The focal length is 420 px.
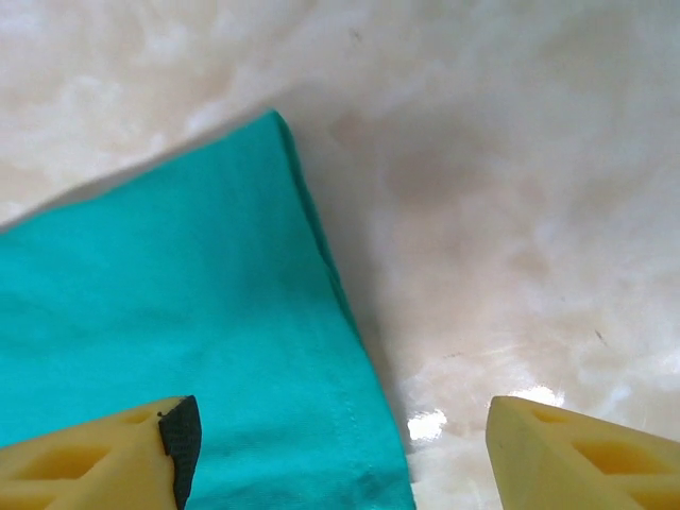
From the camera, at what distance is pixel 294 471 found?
0.530 ft

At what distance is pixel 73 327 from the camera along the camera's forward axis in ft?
0.556

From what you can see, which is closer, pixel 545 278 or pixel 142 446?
pixel 142 446

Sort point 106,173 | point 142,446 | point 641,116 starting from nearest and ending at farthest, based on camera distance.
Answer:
point 142,446, point 641,116, point 106,173

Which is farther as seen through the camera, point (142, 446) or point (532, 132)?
point (532, 132)

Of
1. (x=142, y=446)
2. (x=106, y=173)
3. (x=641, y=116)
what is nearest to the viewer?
(x=142, y=446)

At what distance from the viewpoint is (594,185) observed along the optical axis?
137mm

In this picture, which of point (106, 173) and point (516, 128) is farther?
point (106, 173)

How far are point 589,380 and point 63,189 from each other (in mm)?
210

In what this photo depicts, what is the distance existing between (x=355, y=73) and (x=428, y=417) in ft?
0.412

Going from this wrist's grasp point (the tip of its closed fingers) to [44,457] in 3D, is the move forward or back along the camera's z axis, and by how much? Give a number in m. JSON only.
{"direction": "back", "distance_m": 0.025}

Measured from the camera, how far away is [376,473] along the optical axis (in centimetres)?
15.7

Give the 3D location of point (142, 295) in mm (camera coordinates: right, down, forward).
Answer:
(-77, 14, 163)

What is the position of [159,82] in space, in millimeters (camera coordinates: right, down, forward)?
(-67, -66, 153)

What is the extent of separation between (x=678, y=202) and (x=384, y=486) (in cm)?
14.2

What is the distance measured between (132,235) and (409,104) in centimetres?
11.5

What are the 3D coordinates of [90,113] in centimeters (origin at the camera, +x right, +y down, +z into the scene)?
(-9.6, -5.6, 15.9)

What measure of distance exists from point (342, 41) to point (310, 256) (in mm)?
75

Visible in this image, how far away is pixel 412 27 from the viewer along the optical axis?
5.48 inches

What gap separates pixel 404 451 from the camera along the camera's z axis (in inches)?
6.17

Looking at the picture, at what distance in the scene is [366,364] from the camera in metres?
0.154

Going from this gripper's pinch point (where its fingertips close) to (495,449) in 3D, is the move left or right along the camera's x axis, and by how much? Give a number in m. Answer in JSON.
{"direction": "right", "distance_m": 0.033}

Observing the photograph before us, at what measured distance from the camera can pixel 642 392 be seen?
142mm

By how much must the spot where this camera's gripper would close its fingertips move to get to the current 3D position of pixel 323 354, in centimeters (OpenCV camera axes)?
(-0.7, 0.0, 6.3)

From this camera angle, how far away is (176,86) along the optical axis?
15.3cm

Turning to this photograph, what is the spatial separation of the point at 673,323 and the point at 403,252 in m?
0.093

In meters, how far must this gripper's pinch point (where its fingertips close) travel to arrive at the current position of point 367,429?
0.070
